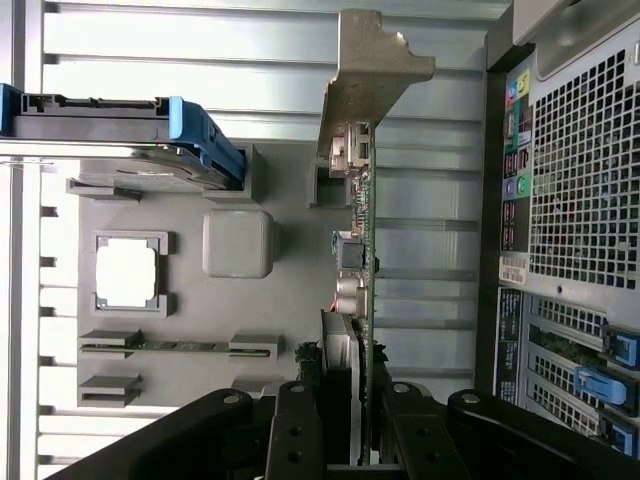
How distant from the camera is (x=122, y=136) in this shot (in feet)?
0.510

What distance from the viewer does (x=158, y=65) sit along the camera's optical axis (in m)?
0.310

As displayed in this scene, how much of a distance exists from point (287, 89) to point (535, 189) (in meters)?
0.195

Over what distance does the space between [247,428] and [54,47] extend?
352 millimetres

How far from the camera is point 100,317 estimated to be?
304mm

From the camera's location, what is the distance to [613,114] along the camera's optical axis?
18.6cm

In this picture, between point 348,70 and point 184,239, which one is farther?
point 184,239

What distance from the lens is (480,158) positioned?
0.301m

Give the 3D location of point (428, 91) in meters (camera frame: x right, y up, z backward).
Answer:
(0.086, 0.121, -0.309)

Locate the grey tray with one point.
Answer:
[181,290]

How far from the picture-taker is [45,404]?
1.040ft

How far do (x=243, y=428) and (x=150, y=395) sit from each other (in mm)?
251

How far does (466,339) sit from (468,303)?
0.029 m

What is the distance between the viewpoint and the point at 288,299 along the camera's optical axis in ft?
1.012

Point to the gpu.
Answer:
(365,251)

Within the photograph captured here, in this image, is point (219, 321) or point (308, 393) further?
point (219, 321)

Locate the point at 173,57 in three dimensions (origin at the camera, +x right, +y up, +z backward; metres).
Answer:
(-0.115, 0.149, -0.310)

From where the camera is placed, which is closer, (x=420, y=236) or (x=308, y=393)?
(x=308, y=393)

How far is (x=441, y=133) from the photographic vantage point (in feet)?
1.018
